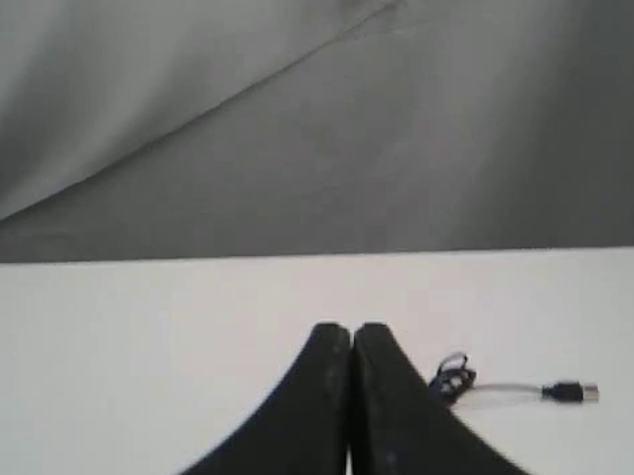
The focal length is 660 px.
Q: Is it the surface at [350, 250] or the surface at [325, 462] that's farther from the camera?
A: The surface at [350, 250]
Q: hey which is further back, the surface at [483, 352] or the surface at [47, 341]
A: The surface at [47, 341]
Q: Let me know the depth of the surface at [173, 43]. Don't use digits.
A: Forty inches
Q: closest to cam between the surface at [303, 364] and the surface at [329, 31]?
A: The surface at [303, 364]
